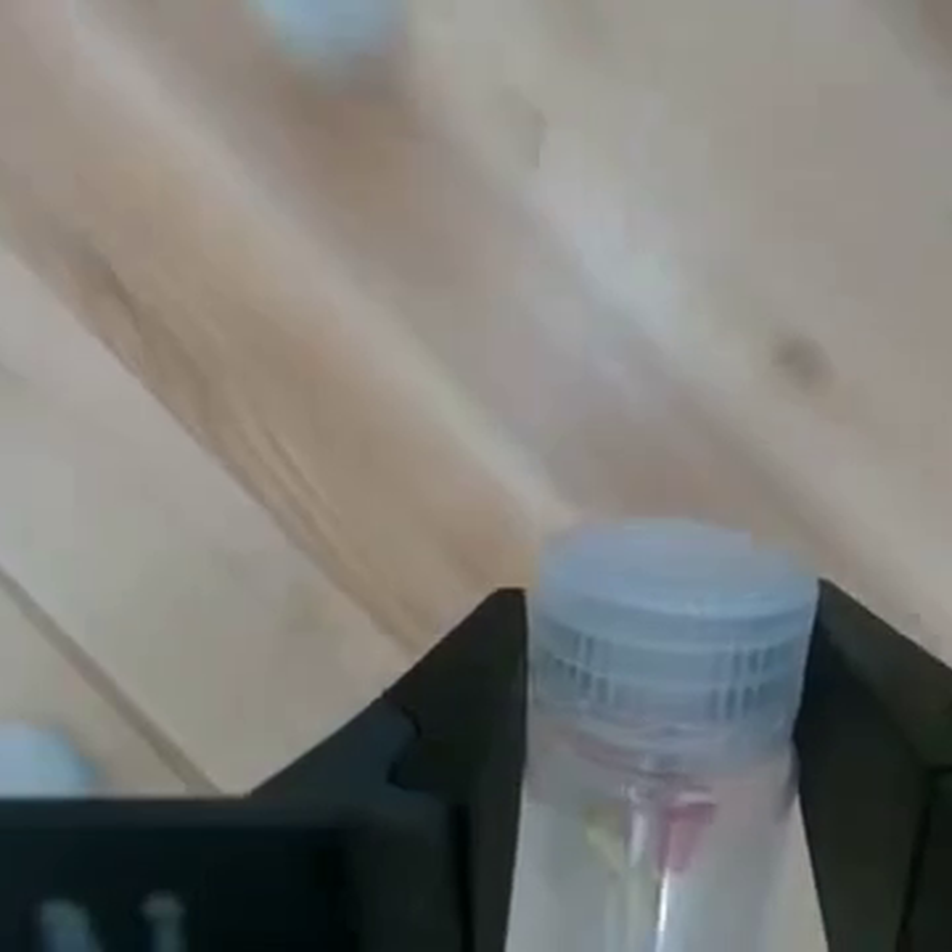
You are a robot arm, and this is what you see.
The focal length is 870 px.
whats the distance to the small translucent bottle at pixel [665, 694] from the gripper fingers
1.6 cm

